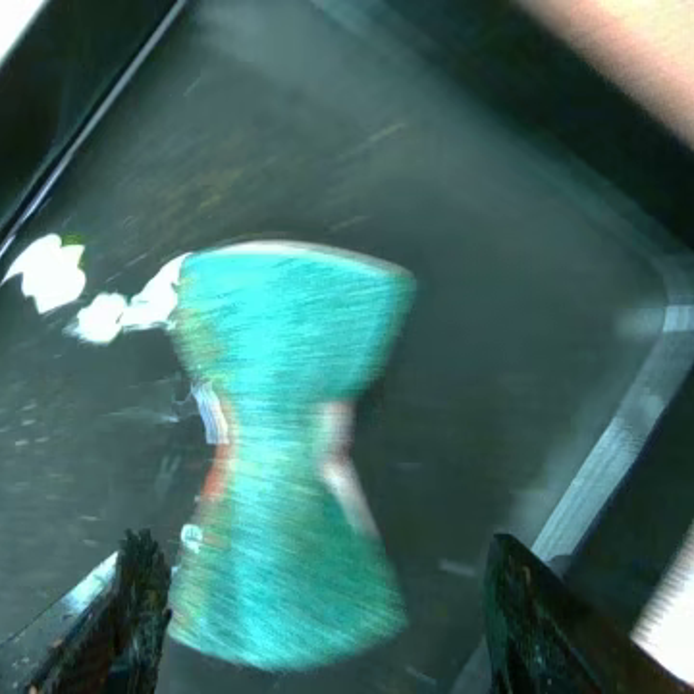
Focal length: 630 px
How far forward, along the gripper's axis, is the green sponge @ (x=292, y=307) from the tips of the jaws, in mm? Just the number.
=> 56
